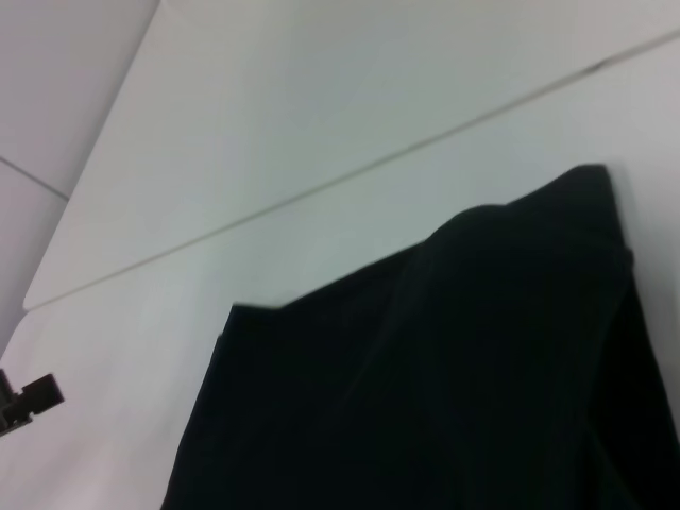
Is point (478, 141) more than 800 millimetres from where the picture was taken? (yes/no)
No.

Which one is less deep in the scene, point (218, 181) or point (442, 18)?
Point (442, 18).

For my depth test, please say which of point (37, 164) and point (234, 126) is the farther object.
Point (37, 164).

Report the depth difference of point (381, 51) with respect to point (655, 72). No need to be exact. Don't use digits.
One hundred eighty-eight millimetres.

